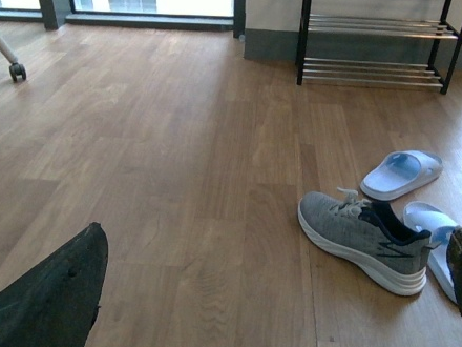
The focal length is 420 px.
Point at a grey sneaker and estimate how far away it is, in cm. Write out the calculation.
Location: (356, 230)
Edges: (306, 195), (425, 270)
Size in the image = √((425 - 306)² + (270 - 195)²) = 141 px
Actual size ≈ 24.8 cm
Distance from the camera = focal length · actual size / size in the image = 420 · 24.8 / 141 = 73.9 cm
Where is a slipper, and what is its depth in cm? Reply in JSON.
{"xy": [405, 170], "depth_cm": 91.0}
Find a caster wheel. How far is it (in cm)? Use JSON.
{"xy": [18, 69], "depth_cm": 137.6}
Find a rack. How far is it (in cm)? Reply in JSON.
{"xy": [312, 67], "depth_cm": 151.3}
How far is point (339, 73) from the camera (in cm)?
147.6
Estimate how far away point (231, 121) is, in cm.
116.7
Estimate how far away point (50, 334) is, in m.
0.076
